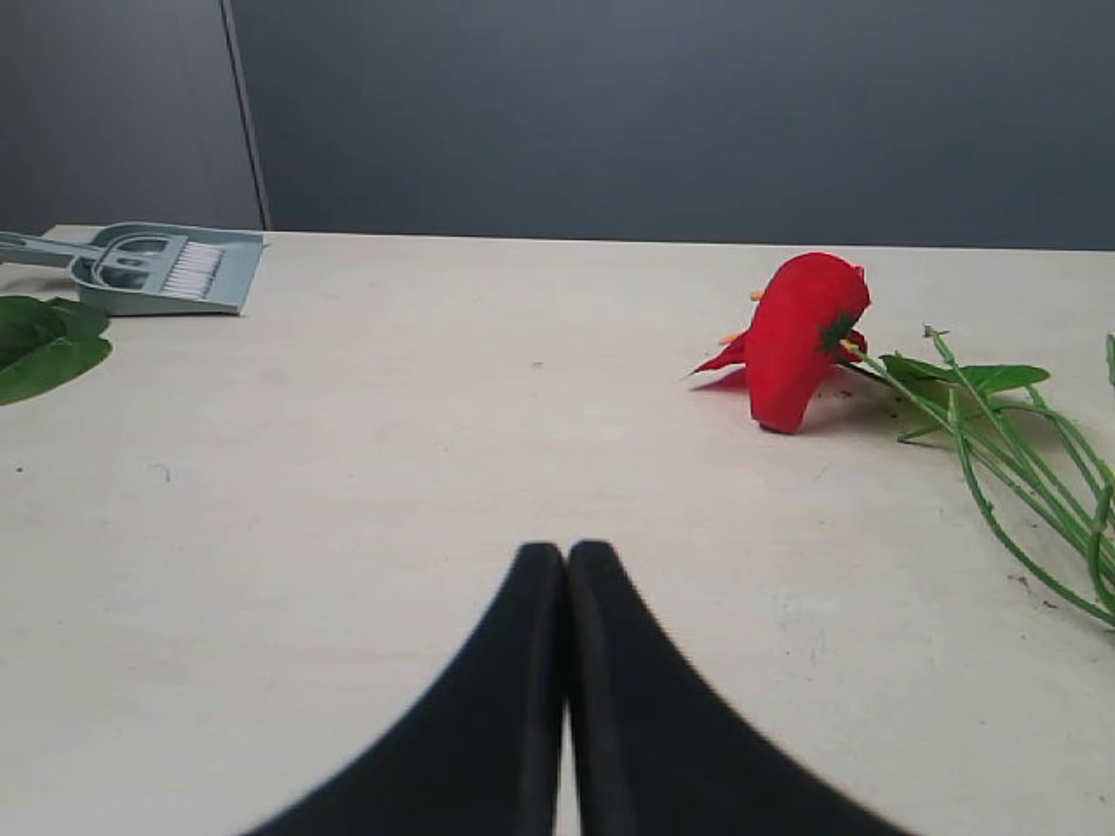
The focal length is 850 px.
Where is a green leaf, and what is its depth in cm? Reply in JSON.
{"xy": [44, 345], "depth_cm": 50.6}
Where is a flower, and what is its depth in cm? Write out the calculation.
Location: (802, 333)
Edges: (750, 393), (859, 267)
Span in the image = sqrt((859 - 750)^2 + (393 - 267)^2) = 167 px
Physical span: about 8.4 cm
Distance from the camera = focal length * physical span / span in the image = 850 * 8.4 / 167 = 42.8 cm
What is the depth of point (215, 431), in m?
0.45
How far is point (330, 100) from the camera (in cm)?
87.3
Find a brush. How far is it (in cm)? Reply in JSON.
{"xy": [166, 269], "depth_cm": 58.6}
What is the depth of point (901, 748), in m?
0.30
